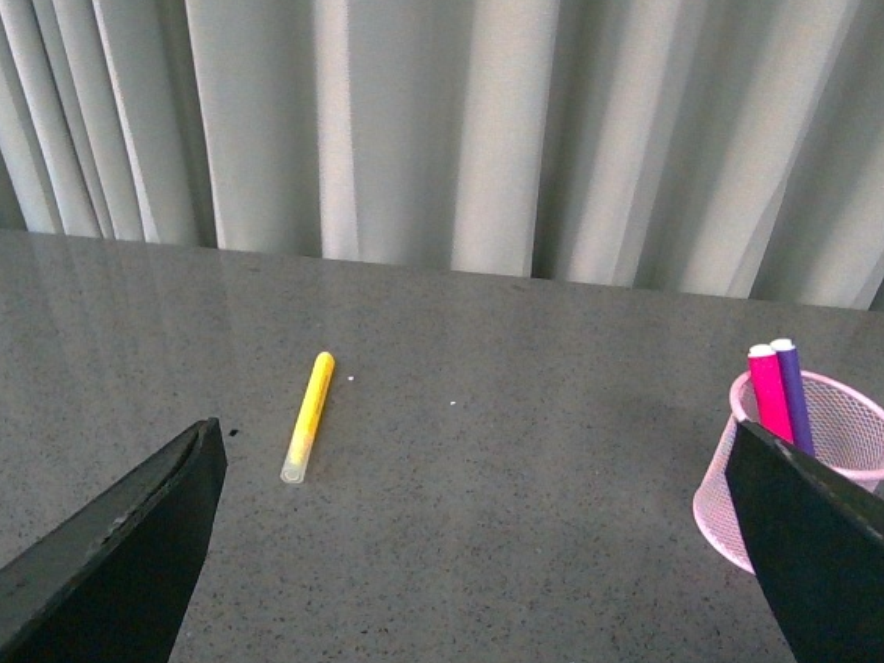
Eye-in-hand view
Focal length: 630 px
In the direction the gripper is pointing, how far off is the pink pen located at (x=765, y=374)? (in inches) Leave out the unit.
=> 8.2
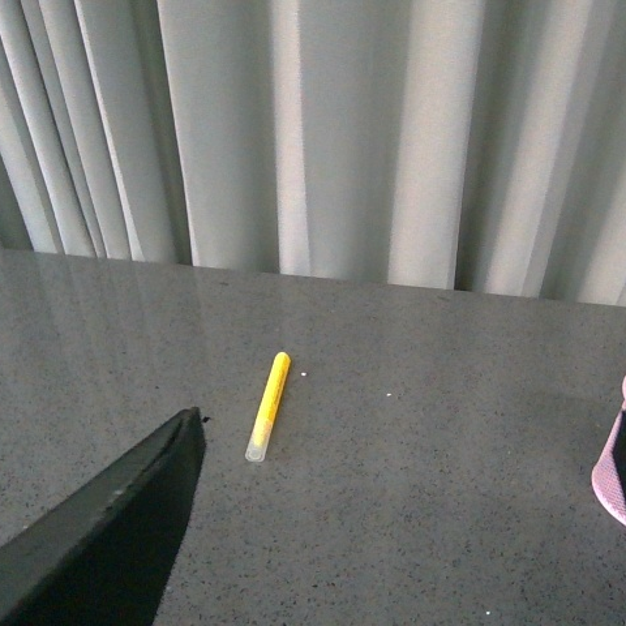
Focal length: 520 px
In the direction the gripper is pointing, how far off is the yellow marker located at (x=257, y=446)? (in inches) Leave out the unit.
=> 9.4
